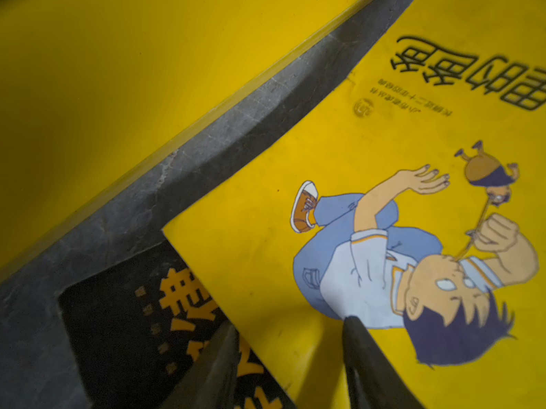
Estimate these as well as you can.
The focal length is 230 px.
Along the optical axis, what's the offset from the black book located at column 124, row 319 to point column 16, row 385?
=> About 1.1 inches
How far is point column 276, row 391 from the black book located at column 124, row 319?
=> About 2.6 inches
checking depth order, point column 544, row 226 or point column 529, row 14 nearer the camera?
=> Point column 544, row 226
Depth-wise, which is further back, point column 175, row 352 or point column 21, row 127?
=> Point column 21, row 127
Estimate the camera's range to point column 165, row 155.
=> About 5.4 inches
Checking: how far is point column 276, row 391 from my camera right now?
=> About 3.9 inches
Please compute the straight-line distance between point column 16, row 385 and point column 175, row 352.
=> About 3.7 inches
